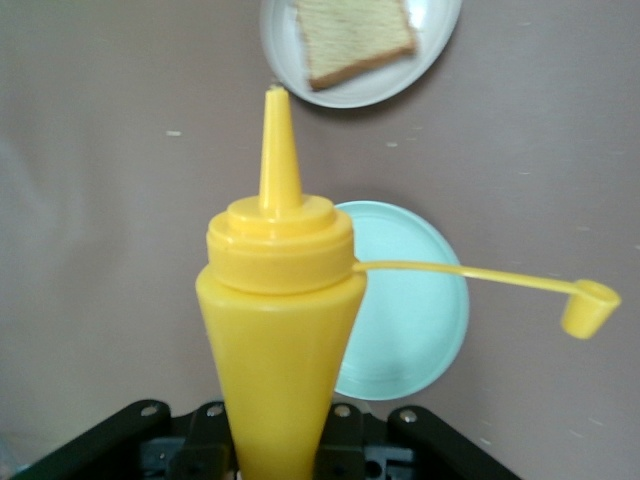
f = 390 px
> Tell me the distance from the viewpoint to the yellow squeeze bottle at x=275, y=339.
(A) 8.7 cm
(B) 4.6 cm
A
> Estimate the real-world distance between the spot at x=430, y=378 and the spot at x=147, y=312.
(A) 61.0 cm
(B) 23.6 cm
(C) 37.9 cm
C
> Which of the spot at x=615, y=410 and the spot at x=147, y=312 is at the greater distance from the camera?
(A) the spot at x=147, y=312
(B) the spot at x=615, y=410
A
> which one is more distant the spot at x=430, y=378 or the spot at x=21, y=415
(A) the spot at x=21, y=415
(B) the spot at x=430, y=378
A
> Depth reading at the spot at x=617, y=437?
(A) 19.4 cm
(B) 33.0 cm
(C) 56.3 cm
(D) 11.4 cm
B
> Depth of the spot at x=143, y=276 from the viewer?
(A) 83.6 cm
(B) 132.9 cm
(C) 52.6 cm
C
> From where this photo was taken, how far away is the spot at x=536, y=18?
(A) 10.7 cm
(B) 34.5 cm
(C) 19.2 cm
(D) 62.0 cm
B
